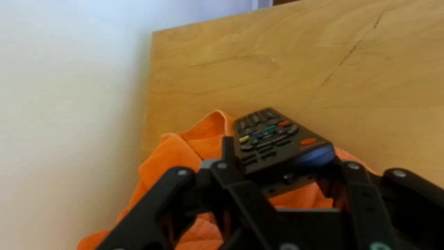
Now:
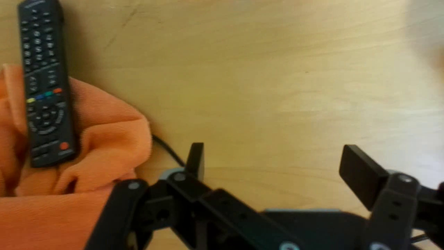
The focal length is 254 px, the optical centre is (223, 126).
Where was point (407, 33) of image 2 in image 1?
out of view
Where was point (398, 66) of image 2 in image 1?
out of view
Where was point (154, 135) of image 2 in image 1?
hidden
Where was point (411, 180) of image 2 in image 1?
on the gripper
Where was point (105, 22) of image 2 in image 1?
[318, 61]
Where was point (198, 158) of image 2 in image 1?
on the gripper
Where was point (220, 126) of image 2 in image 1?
out of view
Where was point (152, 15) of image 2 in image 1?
[377, 51]
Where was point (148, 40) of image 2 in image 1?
[372, 78]
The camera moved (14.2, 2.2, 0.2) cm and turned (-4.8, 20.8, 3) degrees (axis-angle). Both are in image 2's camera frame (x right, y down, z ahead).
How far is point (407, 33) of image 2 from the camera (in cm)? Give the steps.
Same point in image 1: out of view, so can't triangulate
Depth by eye ≈ 27.5 cm
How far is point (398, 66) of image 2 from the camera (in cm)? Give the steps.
Same point in image 1: out of view, so can't triangulate
Depth by eye ≈ 27.5 cm
